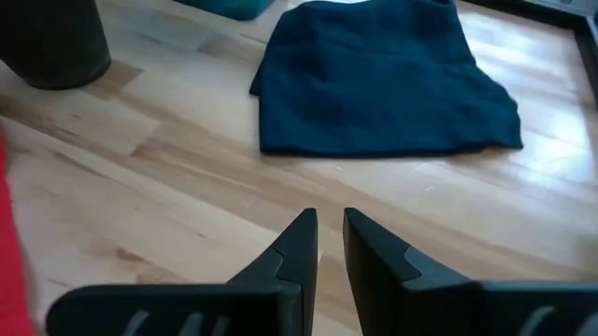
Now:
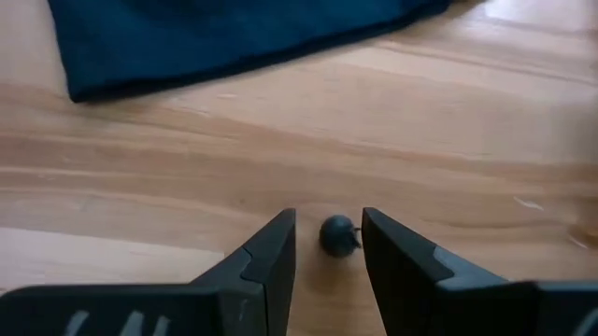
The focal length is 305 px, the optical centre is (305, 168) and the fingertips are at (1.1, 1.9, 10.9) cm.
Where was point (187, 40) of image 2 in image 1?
[323, 135]
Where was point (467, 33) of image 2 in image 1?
[496, 168]
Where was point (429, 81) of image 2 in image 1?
[467, 189]
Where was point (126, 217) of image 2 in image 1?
[271, 216]
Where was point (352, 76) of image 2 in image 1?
[416, 175]
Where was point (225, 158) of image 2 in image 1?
[332, 200]
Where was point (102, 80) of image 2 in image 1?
[276, 143]
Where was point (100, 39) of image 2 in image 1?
[280, 124]
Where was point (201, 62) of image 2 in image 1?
[329, 147]
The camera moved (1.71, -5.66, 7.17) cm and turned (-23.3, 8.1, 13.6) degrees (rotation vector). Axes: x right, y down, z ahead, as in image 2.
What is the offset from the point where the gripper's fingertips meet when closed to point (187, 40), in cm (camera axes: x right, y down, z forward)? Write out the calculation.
Same point in image 1: (323, 135)
Lens distortion: small
Without the rotation = (323, 135) rotated by (23.3, -8.1, -13.6) degrees = (253, -2)
Parallax in x = 253 - 187 = 66 px
Pixels from centre = 253 - 305 = -52 px
Depth = (focal length * move right - pixels from centre * move ahead) / parallax = (305 * 1.71 - (-52) * 7.17) / 66 = (521.55 - (-372.84)) / 66 = 894.39 / 66 = 13.6 cm
Right of the camera = (x - centre x) * depth / focal length = (187 - 305) * 13.6 / 305 = -5.3 cm
Down from the camera = (y - centre y) * depth / focal length = (40 - 168) * 13.6 / 305 = -5.7 cm
From the fingertips = (right, down, depth) - fingertips = (-5.3, -5.7, 13.6) - (1.1, 1.9, 10.9) = (-6.4, -7.6, 2.7) cm
Would the fingertips close on that exact spot? no
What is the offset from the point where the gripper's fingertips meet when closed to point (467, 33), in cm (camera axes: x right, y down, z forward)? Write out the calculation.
Same point in image 1: (496, 168)
Lens distortion: small
Without the rotation = (496, 168) rotated by (23.3, -8.1, -13.6) degrees = (438, -1)
Parallax in y = -1 - 33 = -34 px
Pixels from centre = -1 - 168 = -169 px
Depth = (focal length * move down - pixels from centre * move ahead) / parallax = (305 * (-5.66) - (-169) * 7.17) / (-34) = (-1726.3 - (-1211.73)) / (-34) = -514.57 / (-34) = 15.1 cm
Right of the camera ~ 8.2 cm
Down from the camera ~ -6.8 cm
From the fingertips = (right, down, depth) - fingertips = (8.2, -6.8, 15.1) - (1.1, 1.9, 10.9) = (7.1, -8.7, 4.2) cm
Would the fingertips close on that exact spot? no
